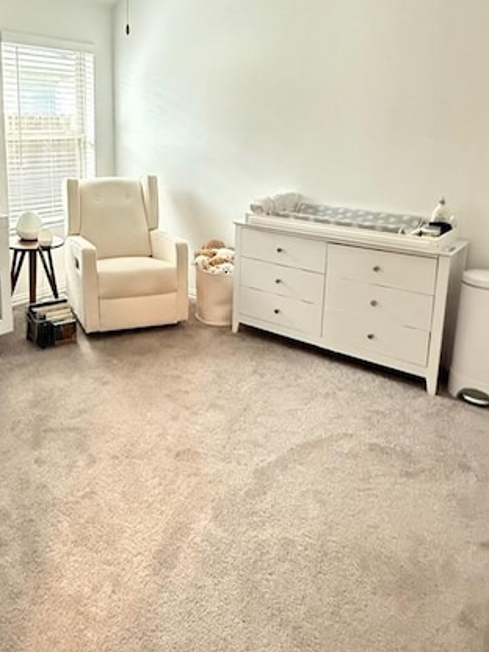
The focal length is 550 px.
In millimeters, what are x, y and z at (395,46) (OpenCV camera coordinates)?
(874, -1648, 3109)

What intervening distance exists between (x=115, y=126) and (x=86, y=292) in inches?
78.8

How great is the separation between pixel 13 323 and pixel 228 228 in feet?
5.69

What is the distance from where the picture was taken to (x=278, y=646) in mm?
1687

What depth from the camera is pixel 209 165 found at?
13.4 ft

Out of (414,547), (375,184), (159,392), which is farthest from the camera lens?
(375,184)

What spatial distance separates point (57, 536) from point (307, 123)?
2.82m

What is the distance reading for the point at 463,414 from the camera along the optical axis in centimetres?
296

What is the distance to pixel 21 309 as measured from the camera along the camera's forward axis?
3.87 meters

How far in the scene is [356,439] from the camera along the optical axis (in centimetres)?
268

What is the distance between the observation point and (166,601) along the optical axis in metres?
1.76

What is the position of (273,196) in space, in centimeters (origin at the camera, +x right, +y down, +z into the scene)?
(18, -87, 356)

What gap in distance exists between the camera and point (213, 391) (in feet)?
9.74

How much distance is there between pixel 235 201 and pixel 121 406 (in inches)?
76.5

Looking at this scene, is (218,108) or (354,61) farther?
(218,108)

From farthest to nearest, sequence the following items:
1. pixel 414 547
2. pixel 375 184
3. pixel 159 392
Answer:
pixel 375 184, pixel 159 392, pixel 414 547

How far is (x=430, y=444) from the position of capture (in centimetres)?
270

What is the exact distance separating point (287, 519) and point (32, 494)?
942 mm

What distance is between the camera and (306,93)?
11.4 ft

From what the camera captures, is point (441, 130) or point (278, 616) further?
point (441, 130)

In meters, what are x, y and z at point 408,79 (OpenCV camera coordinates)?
(0.94, -1.45, 3.13)

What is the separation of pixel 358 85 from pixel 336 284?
4.10 ft

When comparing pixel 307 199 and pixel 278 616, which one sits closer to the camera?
pixel 278 616
